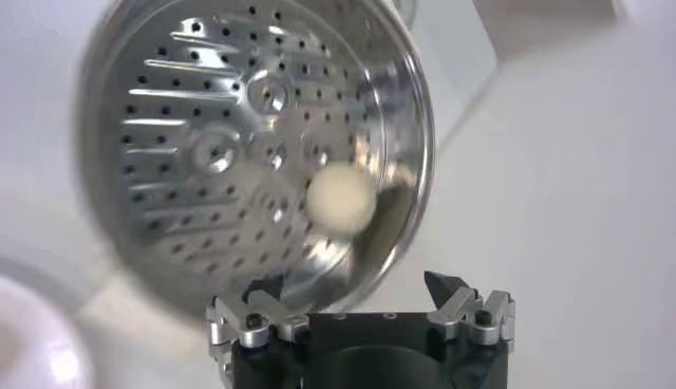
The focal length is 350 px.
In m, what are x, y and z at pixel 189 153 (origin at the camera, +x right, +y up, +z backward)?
(-0.130, 0.041, -0.299)

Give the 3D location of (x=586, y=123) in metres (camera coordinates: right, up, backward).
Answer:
(0.369, 0.117, -0.517)

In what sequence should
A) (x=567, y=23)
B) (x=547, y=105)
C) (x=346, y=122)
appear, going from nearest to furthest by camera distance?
(x=346, y=122) → (x=547, y=105) → (x=567, y=23)

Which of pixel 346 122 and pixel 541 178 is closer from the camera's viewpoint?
pixel 346 122

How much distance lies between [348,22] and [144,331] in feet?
1.399

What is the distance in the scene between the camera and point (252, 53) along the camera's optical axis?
31.8cm

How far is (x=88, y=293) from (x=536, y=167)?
616 mm

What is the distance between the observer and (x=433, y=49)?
0.640 meters

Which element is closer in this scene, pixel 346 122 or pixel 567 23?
pixel 346 122

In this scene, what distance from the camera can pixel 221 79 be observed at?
0.305 metres

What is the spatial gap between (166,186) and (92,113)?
0.077 m

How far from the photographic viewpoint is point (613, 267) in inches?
14.81

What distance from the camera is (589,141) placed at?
19.44 inches

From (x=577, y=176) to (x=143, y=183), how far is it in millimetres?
521

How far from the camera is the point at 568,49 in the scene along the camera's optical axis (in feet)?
2.119

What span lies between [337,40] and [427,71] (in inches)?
12.75

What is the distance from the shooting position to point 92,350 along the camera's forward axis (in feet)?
1.289

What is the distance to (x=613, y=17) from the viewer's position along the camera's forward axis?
24.56 inches

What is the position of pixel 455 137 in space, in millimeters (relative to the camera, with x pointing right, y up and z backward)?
(226, 124, -682)

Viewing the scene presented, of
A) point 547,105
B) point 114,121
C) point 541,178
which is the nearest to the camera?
point 114,121

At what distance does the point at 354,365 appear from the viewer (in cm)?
13.0

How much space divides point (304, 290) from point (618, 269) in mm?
338

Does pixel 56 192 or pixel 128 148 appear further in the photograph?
pixel 56 192
